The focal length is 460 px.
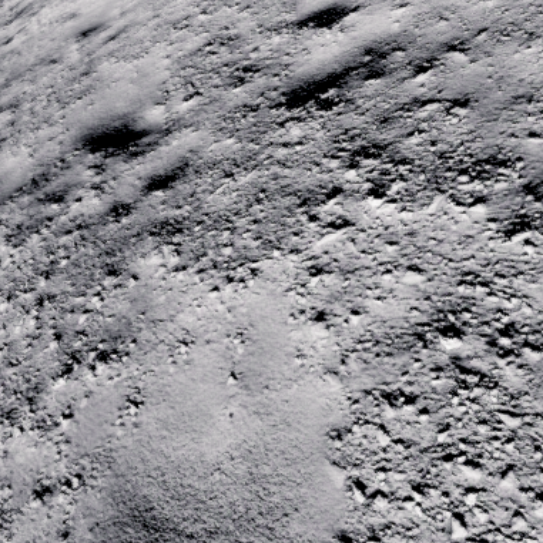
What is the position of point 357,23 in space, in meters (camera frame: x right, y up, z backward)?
(0.72, 2.06, -3.52)

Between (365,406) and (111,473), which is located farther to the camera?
(111,473)

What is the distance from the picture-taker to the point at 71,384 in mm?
2864

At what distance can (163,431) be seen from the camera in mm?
2372

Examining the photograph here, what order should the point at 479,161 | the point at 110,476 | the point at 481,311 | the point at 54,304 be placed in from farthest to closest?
the point at 54,304
the point at 110,476
the point at 479,161
the point at 481,311

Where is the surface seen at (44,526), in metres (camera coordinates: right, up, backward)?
(-1.02, -1.17, -2.45)

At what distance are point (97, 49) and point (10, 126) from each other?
156 cm

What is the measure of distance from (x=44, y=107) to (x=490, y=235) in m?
6.12

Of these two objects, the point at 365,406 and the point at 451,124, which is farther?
the point at 451,124

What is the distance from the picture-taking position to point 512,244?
1897 millimetres

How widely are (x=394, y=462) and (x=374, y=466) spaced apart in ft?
0.26

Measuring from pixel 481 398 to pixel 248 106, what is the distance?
2.89 metres

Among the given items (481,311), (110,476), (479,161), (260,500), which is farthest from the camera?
(110,476)

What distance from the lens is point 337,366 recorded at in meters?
2.06

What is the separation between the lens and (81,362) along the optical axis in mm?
2927

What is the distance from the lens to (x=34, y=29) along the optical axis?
9.59 m

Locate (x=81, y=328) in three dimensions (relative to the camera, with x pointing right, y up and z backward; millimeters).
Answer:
(-1146, -332, -3121)

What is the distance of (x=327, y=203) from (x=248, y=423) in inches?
48.1

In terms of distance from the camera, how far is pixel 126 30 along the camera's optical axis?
6427 mm

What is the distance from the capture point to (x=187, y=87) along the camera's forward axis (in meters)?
4.45

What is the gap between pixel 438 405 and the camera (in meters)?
1.76

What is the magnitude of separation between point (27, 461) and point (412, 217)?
238cm
